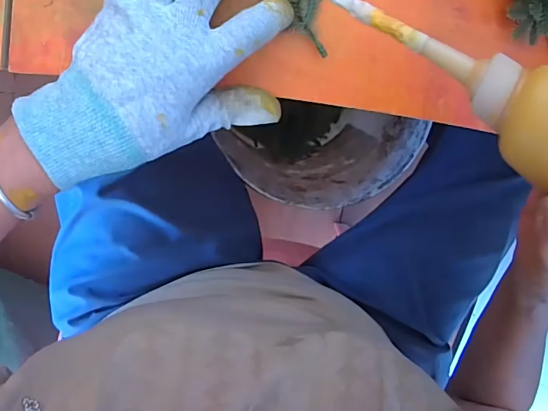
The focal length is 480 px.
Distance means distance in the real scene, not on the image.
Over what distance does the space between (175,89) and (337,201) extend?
13.01 inches

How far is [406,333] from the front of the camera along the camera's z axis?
0.471 metres

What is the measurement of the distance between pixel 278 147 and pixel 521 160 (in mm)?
535

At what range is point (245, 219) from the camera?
511 millimetres

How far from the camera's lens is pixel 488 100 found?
0.178 meters

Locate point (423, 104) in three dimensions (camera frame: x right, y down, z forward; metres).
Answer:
(0.103, -0.062, 0.304)

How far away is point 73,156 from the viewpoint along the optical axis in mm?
232

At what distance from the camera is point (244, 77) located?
0.272 meters

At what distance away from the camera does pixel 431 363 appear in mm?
485

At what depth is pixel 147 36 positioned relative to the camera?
0.223m

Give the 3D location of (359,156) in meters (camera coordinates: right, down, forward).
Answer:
(0.116, -0.062, 0.630)

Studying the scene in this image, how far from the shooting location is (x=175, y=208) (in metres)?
0.446

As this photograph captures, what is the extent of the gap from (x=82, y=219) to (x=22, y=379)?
0.736ft

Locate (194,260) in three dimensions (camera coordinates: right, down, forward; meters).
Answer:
(-0.072, 0.051, 0.435)

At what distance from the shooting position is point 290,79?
28.0 cm
